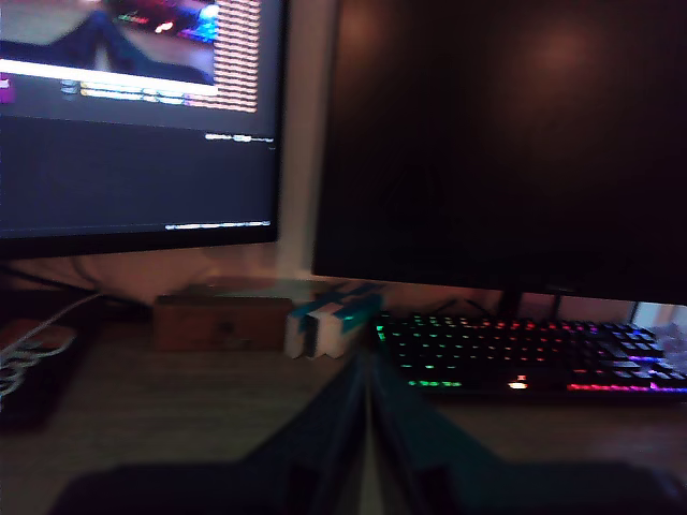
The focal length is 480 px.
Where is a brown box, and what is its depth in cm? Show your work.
Pixel: (189, 322)
Endpoints: (153, 322), (284, 323)
Size in pixels = √((284 − 153)² + (323 − 322)²) = 131 px
Real size ≈ 13.7 cm
Depth = focal length × real size ÷ size in pixels = 480 × 13.7 ÷ 131 = 50.2 cm
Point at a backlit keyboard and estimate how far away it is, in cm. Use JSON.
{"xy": [444, 354], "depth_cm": 51.2}
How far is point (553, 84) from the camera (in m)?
0.45
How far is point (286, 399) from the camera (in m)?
0.47
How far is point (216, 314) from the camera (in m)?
0.52
